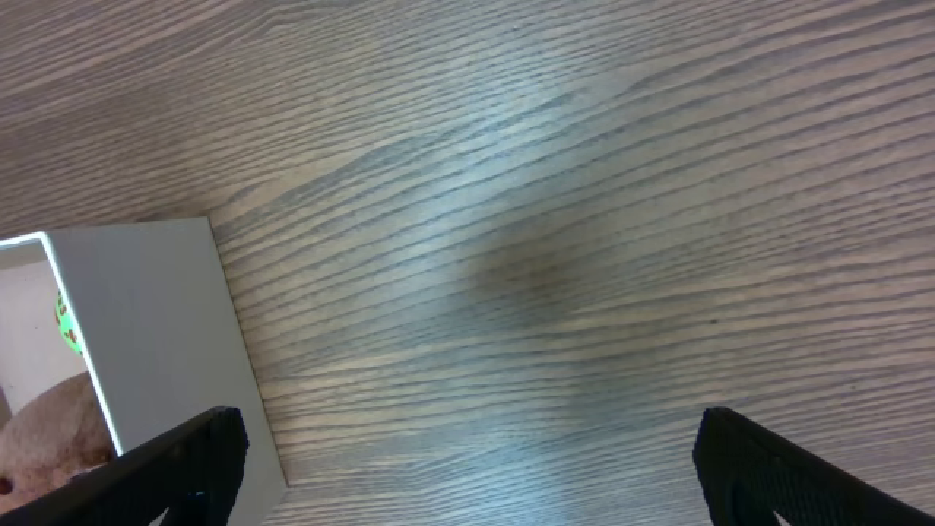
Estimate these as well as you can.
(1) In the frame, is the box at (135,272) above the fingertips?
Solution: Yes.
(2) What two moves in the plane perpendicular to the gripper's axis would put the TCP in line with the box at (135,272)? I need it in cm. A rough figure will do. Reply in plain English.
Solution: In the gripper's frame, pointing the fingers straight at the box at (135,272) calls for a shift of 16 centimeters to the left and 3 centimeters down.
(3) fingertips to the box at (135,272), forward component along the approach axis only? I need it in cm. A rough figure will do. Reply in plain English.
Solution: Depth-wise, along the approach, the box at (135,272) lies in front of the fingers by 13 centimeters.
